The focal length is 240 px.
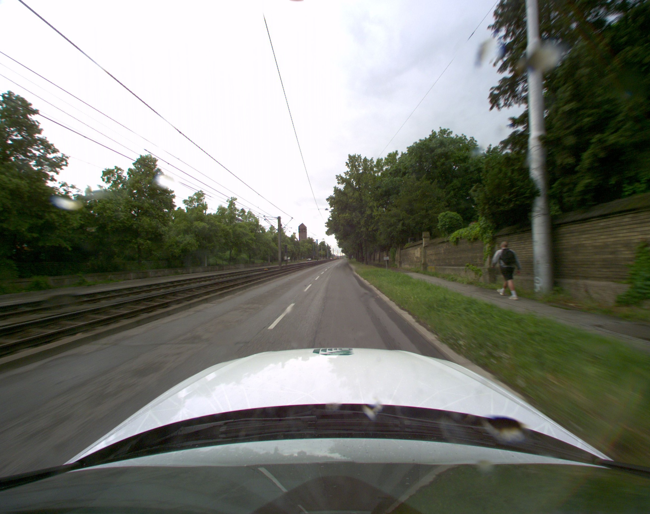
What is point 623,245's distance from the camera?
17.7ft

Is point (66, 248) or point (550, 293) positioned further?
point (66, 248)

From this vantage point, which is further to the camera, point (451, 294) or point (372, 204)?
point (372, 204)

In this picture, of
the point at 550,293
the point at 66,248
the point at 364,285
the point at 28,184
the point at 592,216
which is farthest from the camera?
the point at 66,248

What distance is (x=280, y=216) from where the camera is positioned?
34.9m

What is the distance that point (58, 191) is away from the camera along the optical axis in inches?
766

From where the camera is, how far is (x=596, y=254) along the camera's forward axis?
5.98 m

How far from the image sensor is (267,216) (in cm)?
3436

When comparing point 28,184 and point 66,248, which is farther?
point 66,248

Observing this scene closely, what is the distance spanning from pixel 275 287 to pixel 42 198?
56.5ft

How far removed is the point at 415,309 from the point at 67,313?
9.94m

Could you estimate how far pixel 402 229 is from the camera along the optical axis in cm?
2739

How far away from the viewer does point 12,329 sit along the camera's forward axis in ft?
17.7

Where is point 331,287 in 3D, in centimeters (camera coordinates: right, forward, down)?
(7, 1228, 162)

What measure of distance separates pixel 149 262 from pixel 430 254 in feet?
122

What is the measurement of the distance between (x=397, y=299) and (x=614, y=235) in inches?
204

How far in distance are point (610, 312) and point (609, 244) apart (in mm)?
1592

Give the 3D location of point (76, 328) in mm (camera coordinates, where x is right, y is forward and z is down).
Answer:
(-5570, 5358, 1590)

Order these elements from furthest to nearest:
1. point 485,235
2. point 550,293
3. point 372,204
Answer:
1. point 372,204
2. point 485,235
3. point 550,293

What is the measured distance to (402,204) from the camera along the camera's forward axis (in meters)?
27.4

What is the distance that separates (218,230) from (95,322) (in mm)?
32265

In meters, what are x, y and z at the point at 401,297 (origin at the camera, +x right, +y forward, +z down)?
(2.20, 7.46, 1.25)

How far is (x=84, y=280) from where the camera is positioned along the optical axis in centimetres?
1842
